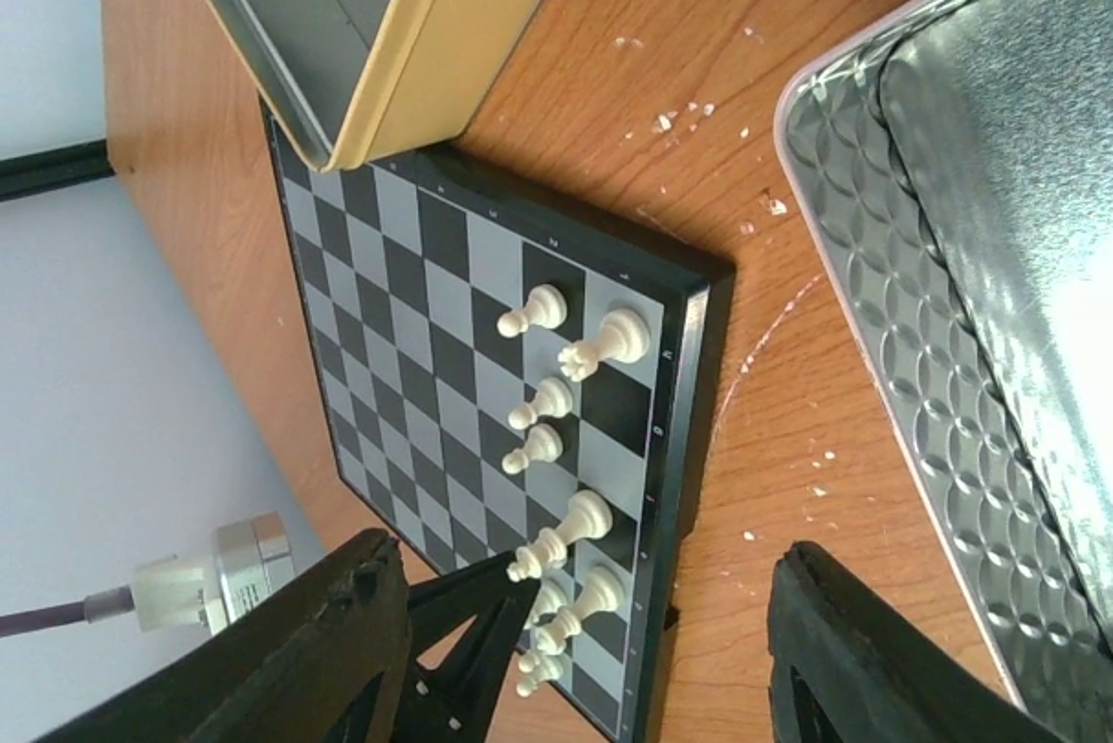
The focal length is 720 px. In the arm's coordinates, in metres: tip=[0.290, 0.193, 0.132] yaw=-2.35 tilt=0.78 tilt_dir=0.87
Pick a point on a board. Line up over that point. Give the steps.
Board: pixel (417, 246)
Where the gripper would land: (879, 332)
Offset right in the picture ~ -0.206 m
Offset up in the picture ~ -0.053 m (measured parallel to the ground, though from here the point appears above the landing spot)
Picture right, in the arm's axes = (cos(yaw), sin(yaw)) = (cos(-2.35), sin(-2.35)) = (-0.703, -0.711)
Picture up, in the arm's axes = (-sin(yaw), cos(yaw)) = (0.711, -0.703)
Move = offset right * picture right + offset up * picture up = -0.206 * (-0.703, -0.711) + (-0.053) * (0.711, -0.703) = (0.107, 0.184) m
Goal = tip + move = (0.290, 0.193) + (0.107, 0.184) = (0.397, 0.377) m
Length of the move = sqrt(0.107**2 + 0.184**2) = 0.213 m
Lined up before moving (within 0.02 m)? 0.213 >= 0.02, so no
